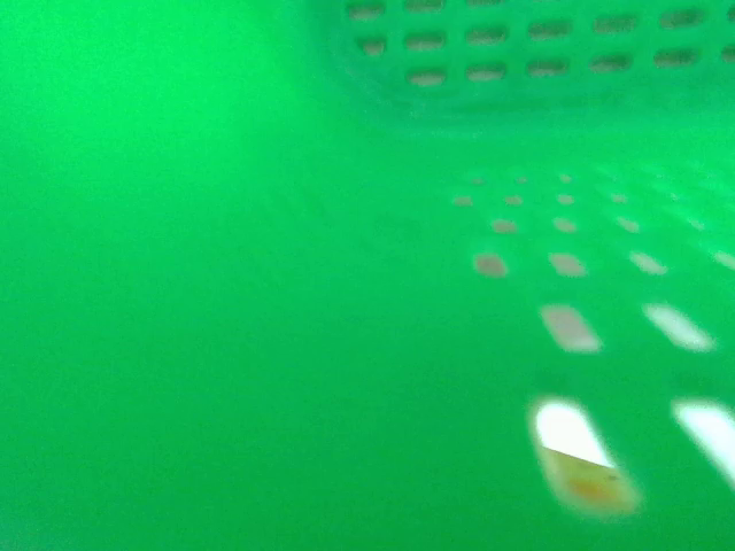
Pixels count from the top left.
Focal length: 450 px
**Question:** distance camera the spot at pixel (518,84)
(in millimetres) Number only.
**Answer:** 67

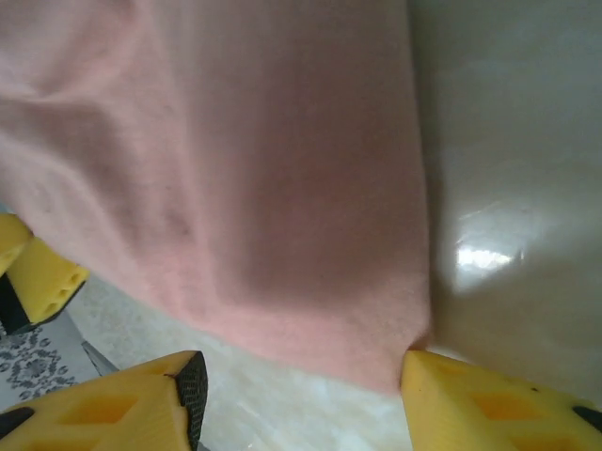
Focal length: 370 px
**Question:** distance camera the spot at pixel (369,82)
(in millimetres) Number only.
**Answer:** 69

